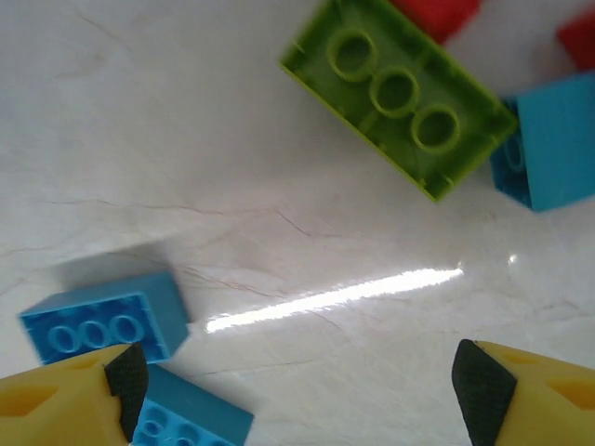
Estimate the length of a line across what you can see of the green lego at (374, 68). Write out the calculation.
Actual span ~ 6.2 cm
Edge pixels: (315, 17), (480, 162)
Span in the image = sqrt((480 - 315)**2 + (162 - 17)**2) = 220 px
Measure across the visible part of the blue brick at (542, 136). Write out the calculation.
Actual span ~ 3.1 cm
Edge pixels: (542, 87), (542, 210)
Span in the image = 210 - 87 = 123 px
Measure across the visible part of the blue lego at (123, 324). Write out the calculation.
Actual span ~ 6.6 cm
Edge pixels: (34, 343), (185, 311)
Span in the image = sqrt((185 - 34)**2 + (343 - 311)**2) = 154 px
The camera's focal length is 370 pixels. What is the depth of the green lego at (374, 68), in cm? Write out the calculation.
Depth = focal length * actual span / span in the image = 370 * 6.2 / 220 = 10.4 cm
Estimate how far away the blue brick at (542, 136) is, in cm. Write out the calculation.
Depth = focal length * actual span / span in the image = 370 * 3.1 / 123 = 9.3 cm
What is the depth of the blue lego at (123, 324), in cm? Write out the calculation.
Depth = focal length * actual span / span in the image = 370 * 6.6 / 154 = 15.9 cm
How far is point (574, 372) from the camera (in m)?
0.07
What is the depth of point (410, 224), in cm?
13.5
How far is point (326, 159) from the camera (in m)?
0.13
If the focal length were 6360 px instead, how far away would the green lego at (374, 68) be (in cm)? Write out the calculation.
Depth = focal length * actual span / span in the image = 6360 * 6.2 / 220 = 179.2 cm
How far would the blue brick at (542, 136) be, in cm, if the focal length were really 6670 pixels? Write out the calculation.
Depth = focal length * actual span / span in the image = 6670 * 3.1 / 123 = 168.1 cm
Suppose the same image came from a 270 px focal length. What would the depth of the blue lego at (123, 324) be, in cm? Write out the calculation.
Depth = focal length * actual span / span in the image = 270 * 6.6 / 154 = 11.6 cm
